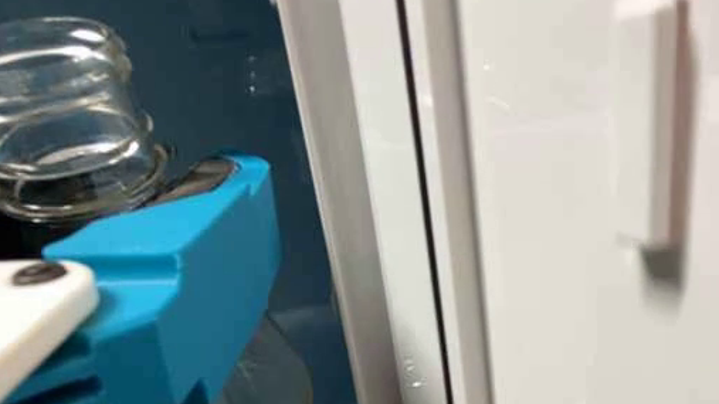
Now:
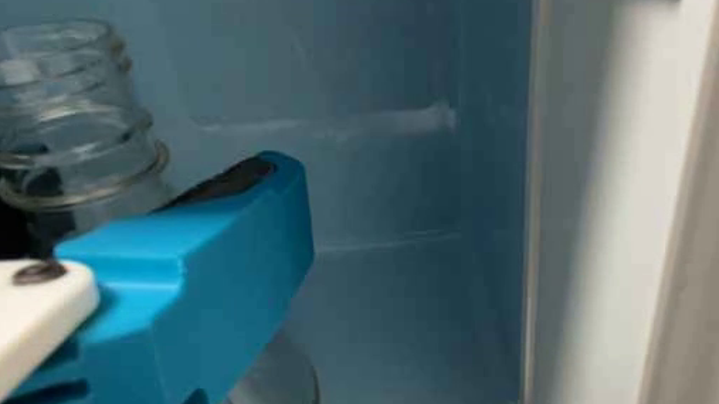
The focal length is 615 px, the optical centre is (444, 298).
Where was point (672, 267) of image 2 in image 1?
out of view
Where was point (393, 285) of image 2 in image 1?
out of view
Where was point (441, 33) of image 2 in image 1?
[323, 269]
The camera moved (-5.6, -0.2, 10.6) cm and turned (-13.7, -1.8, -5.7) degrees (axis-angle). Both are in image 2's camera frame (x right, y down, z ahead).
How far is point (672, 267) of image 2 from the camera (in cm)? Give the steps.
In image 1: out of view, so can't triangulate
Estimated depth ≈ 10.0 cm
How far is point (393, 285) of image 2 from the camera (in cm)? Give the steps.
In image 1: out of view, so can't triangulate
Estimated depth ≈ 29.9 cm
